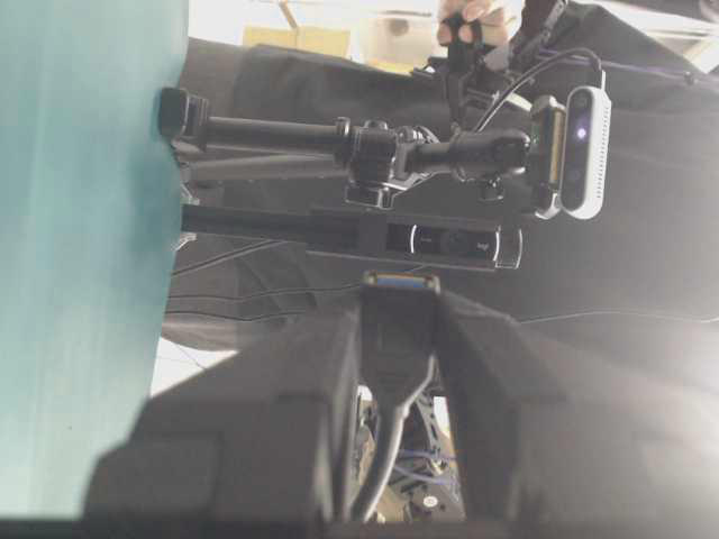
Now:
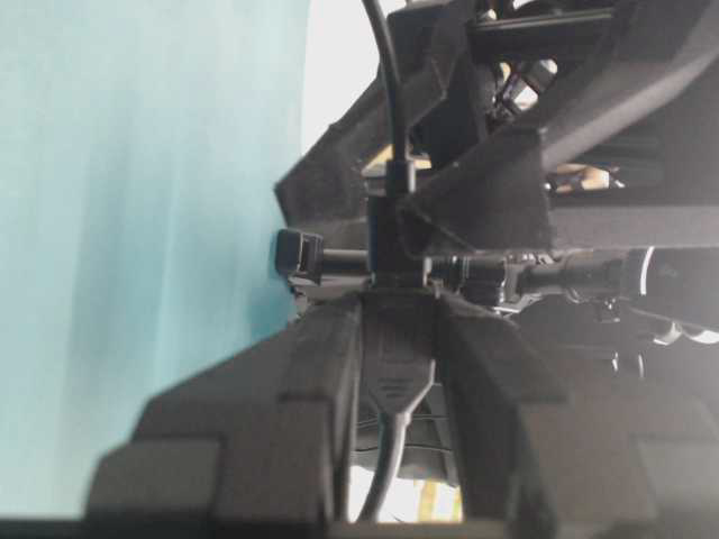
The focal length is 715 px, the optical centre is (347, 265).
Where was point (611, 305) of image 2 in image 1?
[495, 184]
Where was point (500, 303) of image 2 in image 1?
[390, 179]
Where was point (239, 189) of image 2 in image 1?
[121, 35]
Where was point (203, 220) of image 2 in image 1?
[81, 62]
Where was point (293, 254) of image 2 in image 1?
[178, 115]
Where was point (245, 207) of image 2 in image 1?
[127, 56]
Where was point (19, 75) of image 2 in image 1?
out of view
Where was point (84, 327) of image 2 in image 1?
out of view
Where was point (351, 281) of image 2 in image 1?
[237, 151]
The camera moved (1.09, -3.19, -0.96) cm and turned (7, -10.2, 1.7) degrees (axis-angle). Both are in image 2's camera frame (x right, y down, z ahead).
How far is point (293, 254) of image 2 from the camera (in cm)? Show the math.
In image 1: (178, 115)
Lens distortion: small
Corrected for the turn = (178, 115) rotated by (-7, 10.2, -1.7) degrees = (307, 210)
Disparity in y = 210 - 254 = -44 px
Pixels from centre = 210 - 265 = -55 px
Depth = (focal length · move down - pixels from centre · move ahead) / disparity = (715 · (-3.19) - (-55) · (-0.96)) / (-44) = (-2280.85 - 52.8) / (-44) = -2333.65 / (-44) = 53.0 cm
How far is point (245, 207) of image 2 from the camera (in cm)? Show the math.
In image 1: (127, 56)
Lens distortion: small
Corrected for the turn = (127, 56) rotated by (-7, 10.2, -1.7) degrees = (260, 158)
Disparity in y = 158 - 207 = -49 px
Pixels from centre = 158 - 265 = -107 px
Depth = (focal length · move down - pixels from centre · move ahead) / disparity = (715 · (-3.19) - (-107) · (-0.96)) / (-49) = (-2280.85 - 102.72) / (-49) = -2383.57 / (-49) = 48.6 cm
